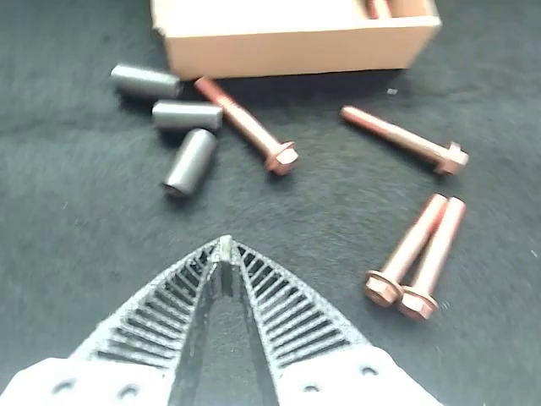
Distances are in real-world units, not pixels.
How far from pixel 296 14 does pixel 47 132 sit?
168 mm

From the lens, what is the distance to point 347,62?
233mm

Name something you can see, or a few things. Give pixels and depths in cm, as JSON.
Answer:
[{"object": "lone bolt", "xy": [405, 139], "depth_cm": 22.3}]

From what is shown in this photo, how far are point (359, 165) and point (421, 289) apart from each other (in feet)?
0.249

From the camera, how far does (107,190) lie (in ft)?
0.658

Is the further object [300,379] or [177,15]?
[177,15]

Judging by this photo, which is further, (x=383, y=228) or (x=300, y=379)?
(x=383, y=228)

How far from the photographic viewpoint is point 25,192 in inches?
7.68

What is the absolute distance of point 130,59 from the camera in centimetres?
23.0

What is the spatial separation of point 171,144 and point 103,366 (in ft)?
0.507

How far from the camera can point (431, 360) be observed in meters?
0.195

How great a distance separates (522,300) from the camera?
0.211 meters

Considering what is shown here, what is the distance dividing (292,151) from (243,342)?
10.0 centimetres

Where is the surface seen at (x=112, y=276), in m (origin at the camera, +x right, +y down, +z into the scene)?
(-0.074, 0.038, 0.187)

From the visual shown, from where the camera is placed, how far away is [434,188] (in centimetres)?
22.4

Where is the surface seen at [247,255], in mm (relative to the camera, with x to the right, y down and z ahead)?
(-5, 18, 121)

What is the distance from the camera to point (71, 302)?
18.1cm

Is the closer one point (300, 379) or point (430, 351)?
point (300, 379)
